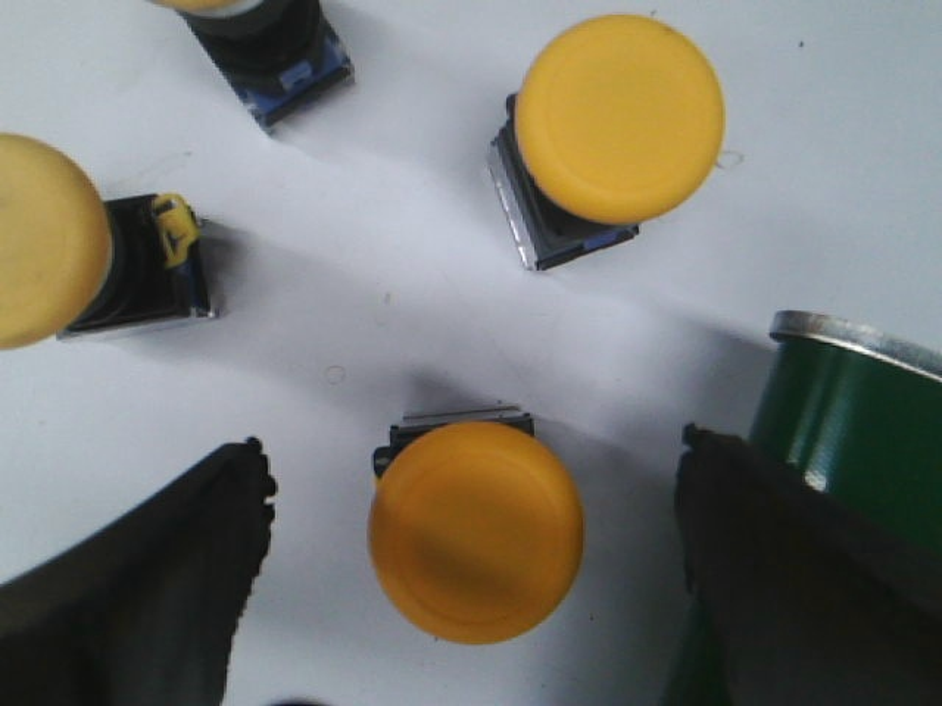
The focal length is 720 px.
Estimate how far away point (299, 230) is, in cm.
20.3
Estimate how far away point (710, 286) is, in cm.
20.8
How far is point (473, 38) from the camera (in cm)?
20.8
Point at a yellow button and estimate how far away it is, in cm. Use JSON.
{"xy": [620, 102], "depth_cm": 13.3}
